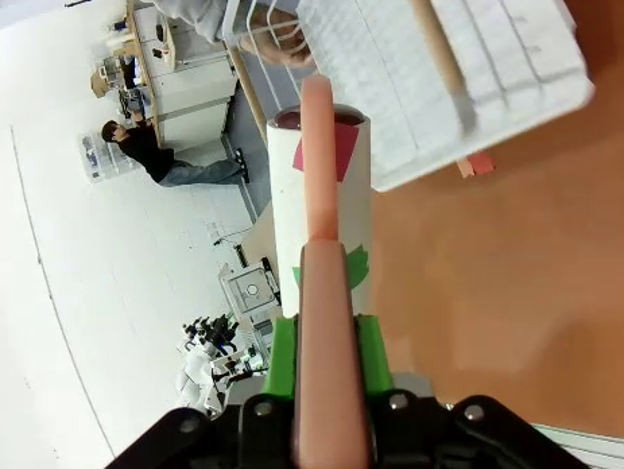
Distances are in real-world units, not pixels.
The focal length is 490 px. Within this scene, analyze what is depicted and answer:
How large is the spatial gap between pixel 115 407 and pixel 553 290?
192.52 inches

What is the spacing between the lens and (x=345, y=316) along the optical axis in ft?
0.426

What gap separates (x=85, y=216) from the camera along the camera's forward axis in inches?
186.46

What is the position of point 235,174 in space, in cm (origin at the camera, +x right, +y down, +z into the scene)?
(-91.1, -70.6, 568.1)

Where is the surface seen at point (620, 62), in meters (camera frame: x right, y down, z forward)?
(0.249, -0.140, 0.321)

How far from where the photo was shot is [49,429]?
4.115m

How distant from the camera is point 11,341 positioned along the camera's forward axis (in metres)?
4.126

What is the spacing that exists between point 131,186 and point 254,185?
4.479ft

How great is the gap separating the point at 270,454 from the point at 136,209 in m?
5.331

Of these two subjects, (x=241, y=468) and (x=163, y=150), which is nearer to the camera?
(x=241, y=468)

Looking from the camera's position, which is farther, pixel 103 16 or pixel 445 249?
pixel 103 16

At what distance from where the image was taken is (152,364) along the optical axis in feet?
15.625

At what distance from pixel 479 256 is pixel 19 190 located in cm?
503.8

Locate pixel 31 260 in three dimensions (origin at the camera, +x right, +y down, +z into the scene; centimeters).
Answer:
(-284.2, 27.2, 437.0)

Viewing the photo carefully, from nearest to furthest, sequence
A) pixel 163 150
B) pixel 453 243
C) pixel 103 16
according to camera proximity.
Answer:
pixel 453 243 → pixel 103 16 → pixel 163 150

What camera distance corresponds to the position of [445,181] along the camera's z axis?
62.1cm

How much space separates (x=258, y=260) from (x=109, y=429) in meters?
3.100

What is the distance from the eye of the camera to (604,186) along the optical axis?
0.383m

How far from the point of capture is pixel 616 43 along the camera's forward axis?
1.043 ft

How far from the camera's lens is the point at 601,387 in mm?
449

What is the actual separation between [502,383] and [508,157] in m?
0.334

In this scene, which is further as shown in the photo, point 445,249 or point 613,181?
point 445,249

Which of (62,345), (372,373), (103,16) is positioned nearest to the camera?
(372,373)
